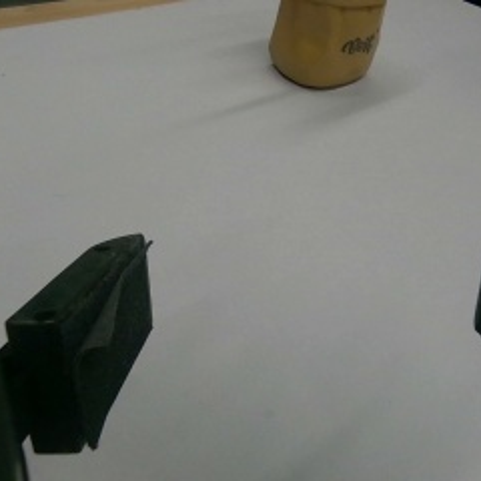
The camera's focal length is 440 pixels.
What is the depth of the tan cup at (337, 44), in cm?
33.4
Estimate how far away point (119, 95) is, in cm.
29.7
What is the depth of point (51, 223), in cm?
20.8
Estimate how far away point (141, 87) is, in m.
0.307
